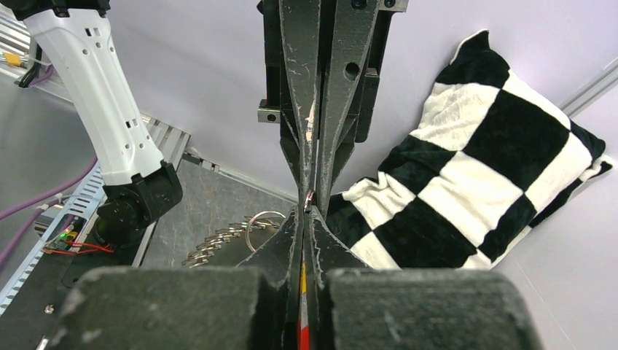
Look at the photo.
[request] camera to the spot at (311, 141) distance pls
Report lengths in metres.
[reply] approximately 0.161 metres
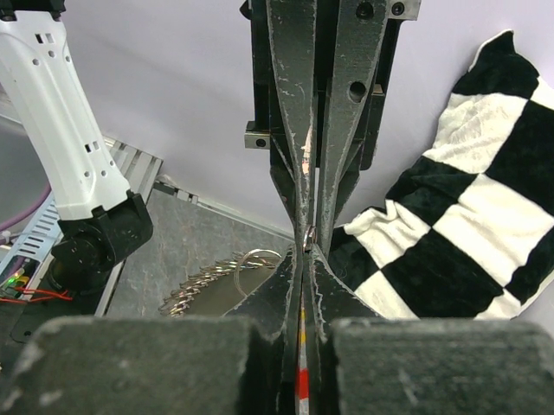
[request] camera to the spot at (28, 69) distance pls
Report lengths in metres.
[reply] approximately 0.342 metres
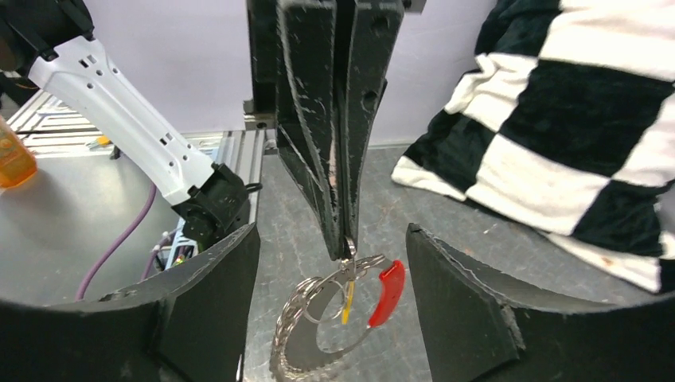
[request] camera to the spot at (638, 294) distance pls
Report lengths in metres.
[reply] approximately 0.482 metres
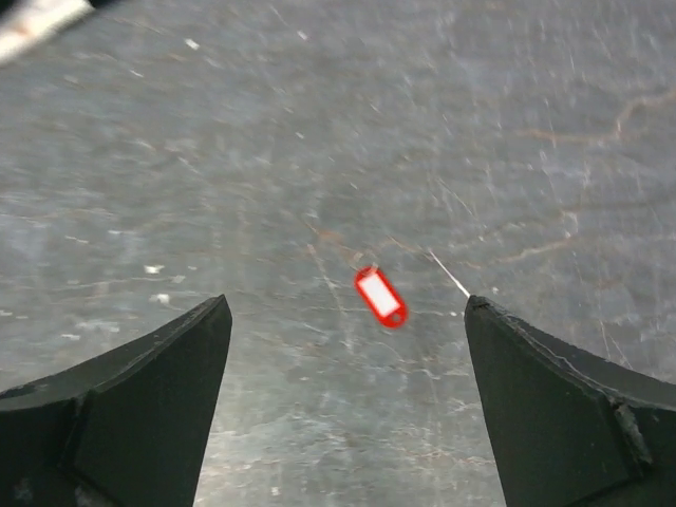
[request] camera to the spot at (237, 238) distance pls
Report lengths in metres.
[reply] approximately 0.352 metres
